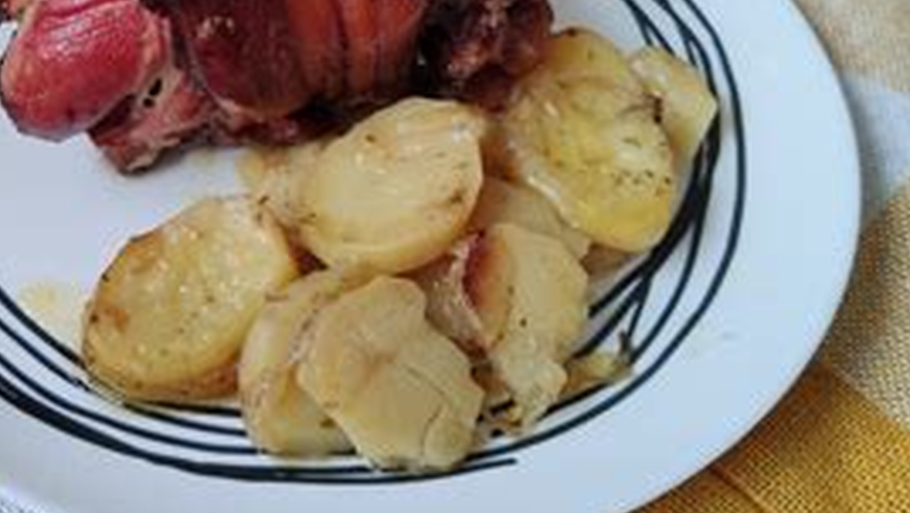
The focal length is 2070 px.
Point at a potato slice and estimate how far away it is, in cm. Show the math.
Pixel: (592, 144)
Opposite edges: (548, 49), (646, 246)
Apparent size = sqrt((646 - 548)**2 + (246 - 49)**2) = 220 px
Actual size ~ 5.8 cm
Depth = focal length * actual size / apparent size = 2070 * 5.8 / 220 = 54.6 cm
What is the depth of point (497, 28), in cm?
55.6
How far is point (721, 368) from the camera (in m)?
0.520
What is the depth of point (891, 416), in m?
0.534
